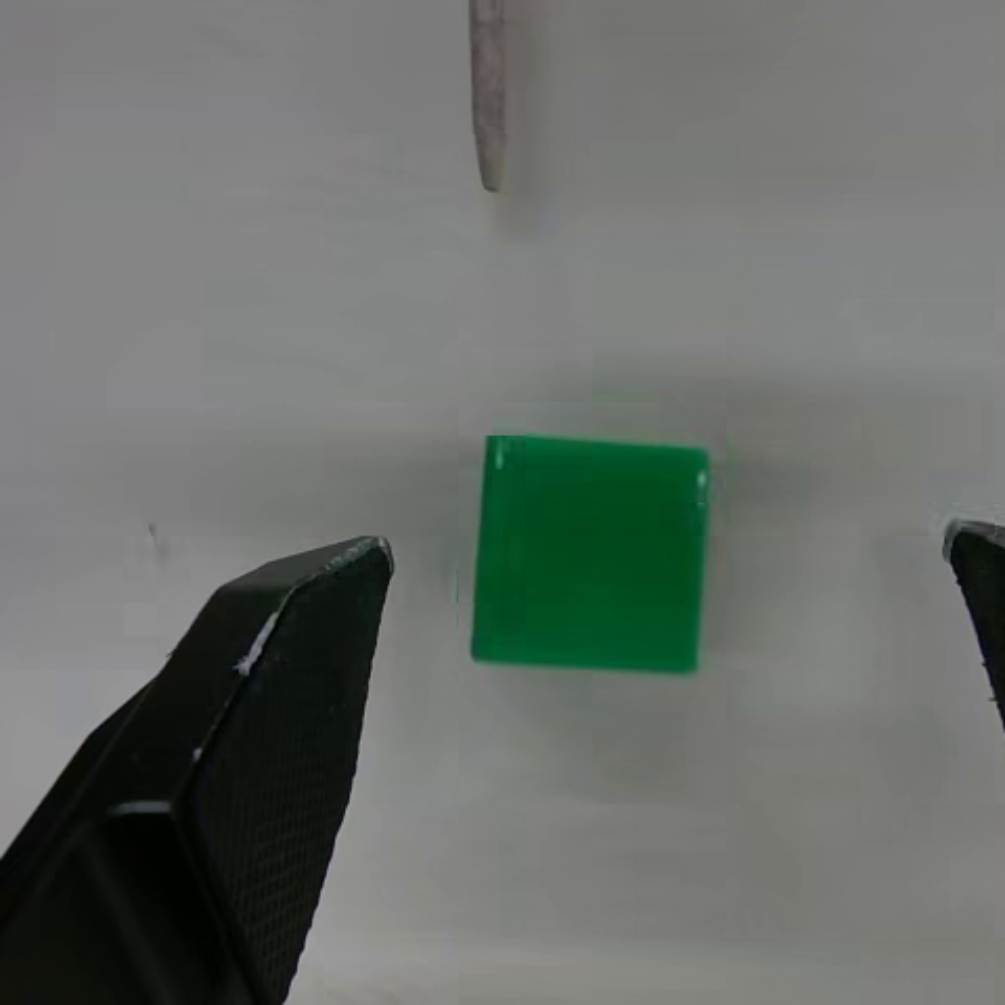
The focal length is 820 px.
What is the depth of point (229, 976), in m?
0.061
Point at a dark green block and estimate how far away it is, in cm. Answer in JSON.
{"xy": [595, 528], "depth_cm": 10.2}
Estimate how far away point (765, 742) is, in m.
0.118
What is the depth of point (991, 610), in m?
0.092
